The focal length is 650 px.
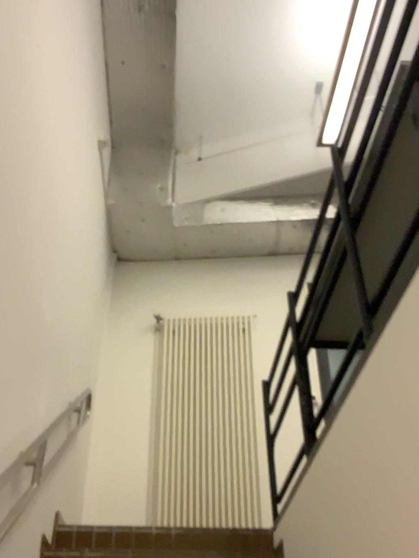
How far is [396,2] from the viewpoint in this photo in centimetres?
202

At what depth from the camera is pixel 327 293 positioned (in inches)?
110

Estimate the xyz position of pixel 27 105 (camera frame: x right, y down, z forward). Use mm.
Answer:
(-703, -668, 2536)

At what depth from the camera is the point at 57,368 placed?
331cm

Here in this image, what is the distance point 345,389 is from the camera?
2361mm

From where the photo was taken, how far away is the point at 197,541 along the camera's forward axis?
350cm

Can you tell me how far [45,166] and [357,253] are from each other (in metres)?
1.40

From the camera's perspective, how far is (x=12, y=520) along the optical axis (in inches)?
95.6

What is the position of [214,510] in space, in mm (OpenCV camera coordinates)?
(41, 1637, 4545)

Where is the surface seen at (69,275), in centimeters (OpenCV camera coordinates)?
(-79, -2, 368)

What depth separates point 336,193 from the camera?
258 centimetres

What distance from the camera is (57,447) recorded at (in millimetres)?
3454

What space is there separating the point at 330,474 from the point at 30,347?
129 cm

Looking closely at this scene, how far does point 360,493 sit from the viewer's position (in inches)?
78.5

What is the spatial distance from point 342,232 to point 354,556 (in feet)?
3.95
